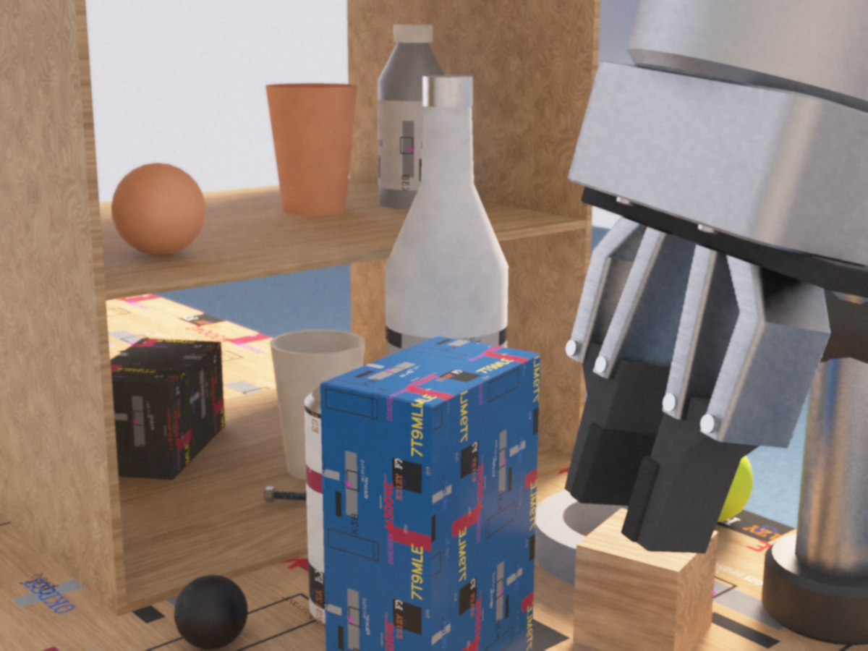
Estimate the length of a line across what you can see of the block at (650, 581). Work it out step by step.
Actual size ≈ 8.0 cm
Edge pixels: (575, 577), (713, 586)
Size in the image = sqrt((713 - 575)^2 + (586 - 577)^2) = 138 px
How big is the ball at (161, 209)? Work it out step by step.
Actual size ≈ 5.5 cm
Edge pixels: (111, 209), (205, 209)
Size in the image = 205 - 111 = 94 px
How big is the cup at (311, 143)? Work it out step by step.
Actual size ≈ 9.7 cm
Edge pixels: (311, 83), (311, 215)
Size in the image = 215 - 83 = 132 px
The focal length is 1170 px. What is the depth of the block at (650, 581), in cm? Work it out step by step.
Distance = focal length * actual size / size in the image = 1170 * 8.0 / 138 = 67.8 cm
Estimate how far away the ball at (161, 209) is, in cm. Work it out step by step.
Distance = focal length * actual size / size in the image = 1170 * 5.5 / 94 = 68.5 cm
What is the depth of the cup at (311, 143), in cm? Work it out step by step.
Distance = focal length * actual size / size in the image = 1170 * 9.7 / 132 = 86.0 cm
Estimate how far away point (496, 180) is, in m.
0.931
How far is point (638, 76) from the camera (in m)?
0.305
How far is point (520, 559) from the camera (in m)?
0.609
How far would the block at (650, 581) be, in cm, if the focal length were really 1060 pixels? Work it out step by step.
Distance = focal length * actual size / size in the image = 1060 * 8.0 / 138 = 61.4 cm
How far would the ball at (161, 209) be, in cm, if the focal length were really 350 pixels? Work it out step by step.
Distance = focal length * actual size / size in the image = 350 * 5.5 / 94 = 20.5 cm
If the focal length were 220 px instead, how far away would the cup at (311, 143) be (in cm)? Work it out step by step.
Distance = focal length * actual size / size in the image = 220 * 9.7 / 132 = 16.2 cm
